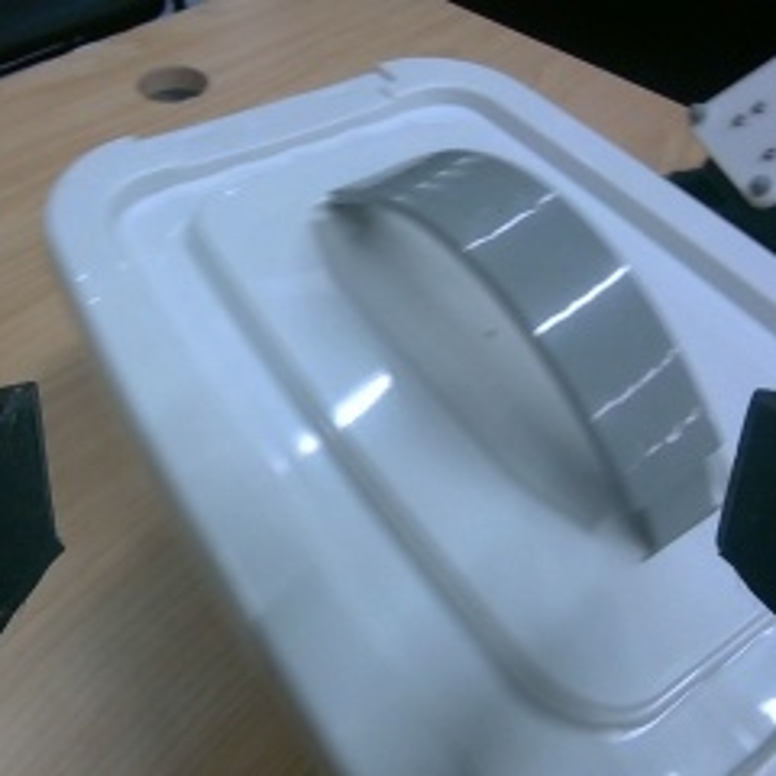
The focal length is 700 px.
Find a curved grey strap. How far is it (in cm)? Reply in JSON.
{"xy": [502, 218], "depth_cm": 14.2}
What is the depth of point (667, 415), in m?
0.136
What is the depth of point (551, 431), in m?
0.148
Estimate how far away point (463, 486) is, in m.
0.146
